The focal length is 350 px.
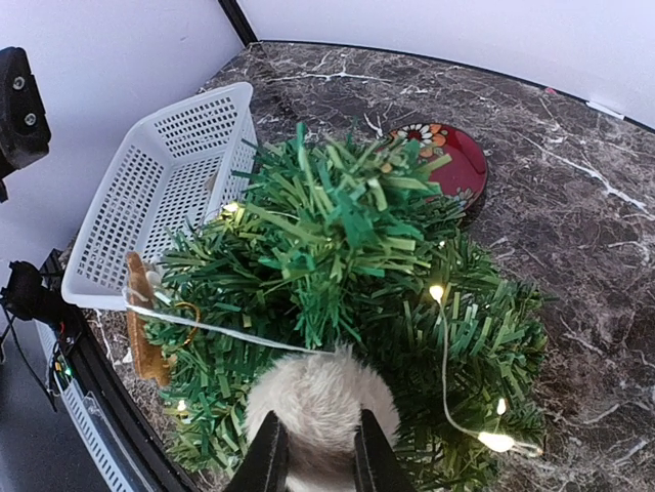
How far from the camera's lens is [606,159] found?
0.337m

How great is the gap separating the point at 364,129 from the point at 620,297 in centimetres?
40.0

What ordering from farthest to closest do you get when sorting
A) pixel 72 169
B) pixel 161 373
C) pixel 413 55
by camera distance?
pixel 72 169 → pixel 413 55 → pixel 161 373

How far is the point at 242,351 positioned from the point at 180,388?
30 millimetres

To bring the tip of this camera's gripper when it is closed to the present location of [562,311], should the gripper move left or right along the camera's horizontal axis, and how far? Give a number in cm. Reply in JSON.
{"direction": "right", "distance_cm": 24.3}

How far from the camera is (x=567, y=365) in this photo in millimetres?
263

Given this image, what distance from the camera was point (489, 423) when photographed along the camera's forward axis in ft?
0.384

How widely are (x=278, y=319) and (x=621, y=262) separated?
378 mm

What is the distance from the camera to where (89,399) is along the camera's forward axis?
0.418 meters

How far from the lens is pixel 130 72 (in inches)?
25.29

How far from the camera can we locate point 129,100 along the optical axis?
67.2 cm

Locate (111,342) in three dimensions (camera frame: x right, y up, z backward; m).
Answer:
(-0.318, -0.147, -0.461)

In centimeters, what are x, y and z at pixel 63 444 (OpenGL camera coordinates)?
(-40.9, -31.8, -39.9)

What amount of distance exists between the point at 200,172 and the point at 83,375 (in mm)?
393

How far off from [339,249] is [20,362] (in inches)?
31.97

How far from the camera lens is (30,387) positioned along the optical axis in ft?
1.582

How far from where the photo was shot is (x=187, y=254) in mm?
142

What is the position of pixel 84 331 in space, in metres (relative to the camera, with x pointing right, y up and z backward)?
(-0.394, -0.143, -0.491)

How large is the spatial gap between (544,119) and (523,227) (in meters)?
0.185

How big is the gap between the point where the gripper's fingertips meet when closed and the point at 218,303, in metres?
0.055

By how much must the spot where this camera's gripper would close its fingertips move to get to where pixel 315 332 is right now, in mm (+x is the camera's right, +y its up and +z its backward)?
(-1, 28, 0)

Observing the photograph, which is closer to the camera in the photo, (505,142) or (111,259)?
(505,142)

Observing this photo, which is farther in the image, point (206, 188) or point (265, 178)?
point (206, 188)

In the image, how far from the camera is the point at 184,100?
1.684 ft

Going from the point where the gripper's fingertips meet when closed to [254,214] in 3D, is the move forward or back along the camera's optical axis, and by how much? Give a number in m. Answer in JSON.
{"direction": "forward", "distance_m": 0.039}

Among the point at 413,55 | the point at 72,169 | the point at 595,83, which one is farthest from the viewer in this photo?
the point at 72,169

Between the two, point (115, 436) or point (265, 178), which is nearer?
point (265, 178)
